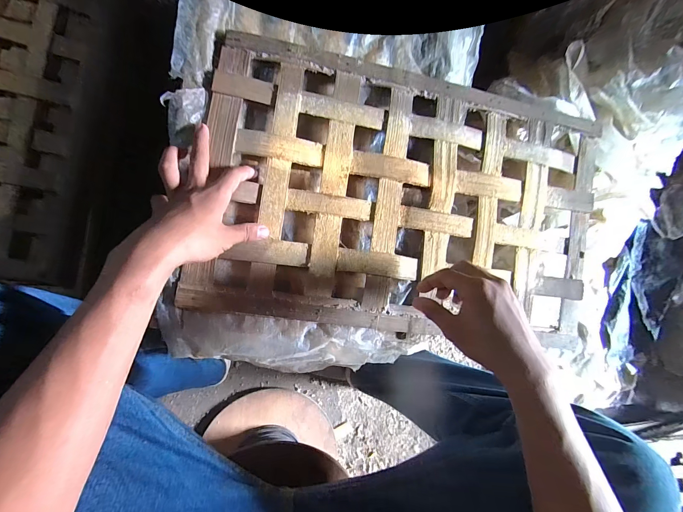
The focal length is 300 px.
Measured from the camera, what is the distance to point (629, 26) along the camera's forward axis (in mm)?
614

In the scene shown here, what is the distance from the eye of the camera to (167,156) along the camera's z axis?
319 mm

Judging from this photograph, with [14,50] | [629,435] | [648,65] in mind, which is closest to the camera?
[629,435]

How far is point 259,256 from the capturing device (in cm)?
36.0

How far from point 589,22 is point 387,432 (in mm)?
978

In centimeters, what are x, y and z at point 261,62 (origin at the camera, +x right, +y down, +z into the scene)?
(-9.7, -23.6, 37.0)

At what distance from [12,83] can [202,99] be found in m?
0.298

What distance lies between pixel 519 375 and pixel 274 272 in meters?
0.271

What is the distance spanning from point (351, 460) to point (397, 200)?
620 millimetres

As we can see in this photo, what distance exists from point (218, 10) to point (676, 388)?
5.611 ft

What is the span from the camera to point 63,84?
1.413 ft

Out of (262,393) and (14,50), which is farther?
(262,393)

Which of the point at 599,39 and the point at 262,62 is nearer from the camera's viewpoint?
the point at 262,62

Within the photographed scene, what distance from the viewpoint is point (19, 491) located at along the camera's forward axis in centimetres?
17.6

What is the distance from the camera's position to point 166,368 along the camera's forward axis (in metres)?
0.425

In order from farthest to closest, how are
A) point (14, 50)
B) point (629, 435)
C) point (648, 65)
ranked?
point (648, 65) > point (14, 50) > point (629, 435)

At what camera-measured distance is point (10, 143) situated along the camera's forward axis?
41.2cm

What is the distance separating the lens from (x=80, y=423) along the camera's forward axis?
203 mm

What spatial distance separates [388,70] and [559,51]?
481 mm

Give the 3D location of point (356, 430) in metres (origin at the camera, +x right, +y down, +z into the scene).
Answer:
(0.035, 0.407, 0.706)

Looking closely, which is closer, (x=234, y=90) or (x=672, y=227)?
(x=234, y=90)

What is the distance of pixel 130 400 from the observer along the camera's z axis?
264 millimetres

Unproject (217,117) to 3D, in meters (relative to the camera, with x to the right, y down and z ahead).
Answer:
(-0.145, -0.163, 0.355)
